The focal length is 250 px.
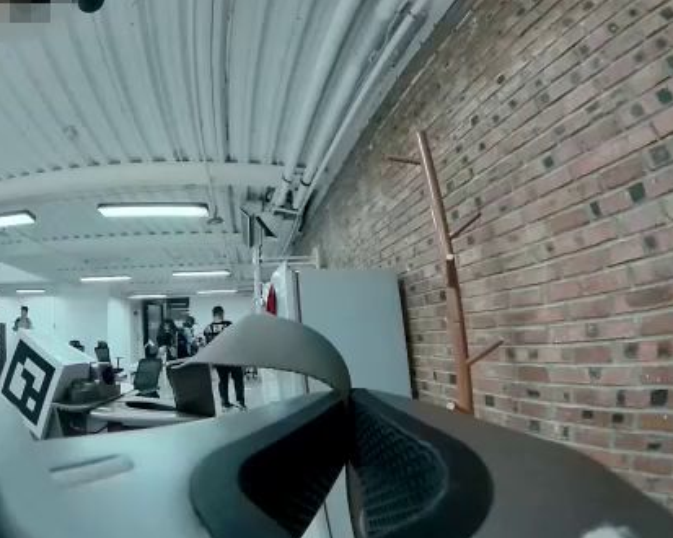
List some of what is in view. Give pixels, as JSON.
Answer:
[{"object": "strap", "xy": [259, 348]}]

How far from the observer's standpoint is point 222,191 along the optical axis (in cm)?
286.3

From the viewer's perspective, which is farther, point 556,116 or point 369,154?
point 369,154

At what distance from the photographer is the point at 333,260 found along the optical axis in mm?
2252

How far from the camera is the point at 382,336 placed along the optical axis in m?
1.051

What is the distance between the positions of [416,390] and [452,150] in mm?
1118

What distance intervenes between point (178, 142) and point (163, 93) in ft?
1.955

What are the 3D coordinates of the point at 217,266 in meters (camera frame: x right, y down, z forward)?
(-2.239, -0.054, 4.414)

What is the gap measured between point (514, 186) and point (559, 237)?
0.704 feet

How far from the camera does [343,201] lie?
6.544 ft

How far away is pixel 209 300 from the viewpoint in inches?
173.41

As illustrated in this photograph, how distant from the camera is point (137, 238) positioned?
3749 mm

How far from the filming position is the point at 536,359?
0.558 metres

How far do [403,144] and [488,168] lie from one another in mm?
578

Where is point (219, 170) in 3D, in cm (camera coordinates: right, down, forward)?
(-120.8, -100.9, 232.4)

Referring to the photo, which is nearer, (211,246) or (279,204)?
(279,204)

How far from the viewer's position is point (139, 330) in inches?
177.97

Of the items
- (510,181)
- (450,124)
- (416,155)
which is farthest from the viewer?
(416,155)
